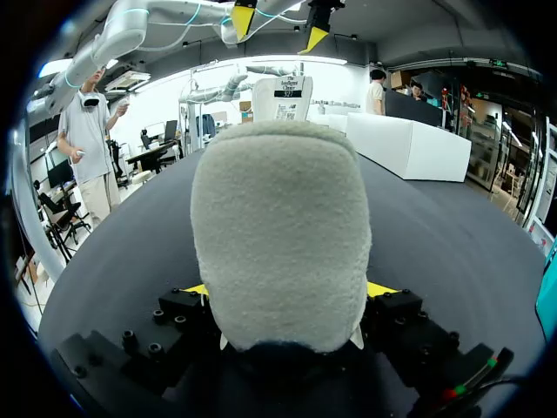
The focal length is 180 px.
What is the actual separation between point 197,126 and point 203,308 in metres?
2.241

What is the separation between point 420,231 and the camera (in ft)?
0.653

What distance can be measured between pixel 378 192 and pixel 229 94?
5.205 ft

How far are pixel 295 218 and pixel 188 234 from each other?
19.8 cm

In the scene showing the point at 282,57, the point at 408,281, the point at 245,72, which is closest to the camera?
the point at 408,281

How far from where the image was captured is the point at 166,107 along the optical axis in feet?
10.998

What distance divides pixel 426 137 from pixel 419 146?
35 mm

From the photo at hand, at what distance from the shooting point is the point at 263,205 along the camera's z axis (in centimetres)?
5.1

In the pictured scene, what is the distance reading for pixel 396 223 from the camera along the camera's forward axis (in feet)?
0.710

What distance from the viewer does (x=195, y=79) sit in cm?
127.0

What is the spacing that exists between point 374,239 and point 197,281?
0.616ft

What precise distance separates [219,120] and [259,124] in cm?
470.3

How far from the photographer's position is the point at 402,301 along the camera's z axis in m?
0.064

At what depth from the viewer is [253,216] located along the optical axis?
0.170 feet

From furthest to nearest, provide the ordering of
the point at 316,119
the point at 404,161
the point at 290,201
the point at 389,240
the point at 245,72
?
the point at 316,119 → the point at 245,72 → the point at 404,161 → the point at 389,240 → the point at 290,201

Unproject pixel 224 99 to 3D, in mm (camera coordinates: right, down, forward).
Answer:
(-613, -1056, 1362)

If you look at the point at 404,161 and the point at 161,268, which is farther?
the point at 404,161

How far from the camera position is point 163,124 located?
3.577m

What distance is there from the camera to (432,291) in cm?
12.0

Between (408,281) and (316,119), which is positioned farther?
(316,119)

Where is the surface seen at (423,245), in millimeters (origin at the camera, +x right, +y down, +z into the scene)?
(158, 37, 175)

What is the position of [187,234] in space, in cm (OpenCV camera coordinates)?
(-12.9, 2.5, 20.0)
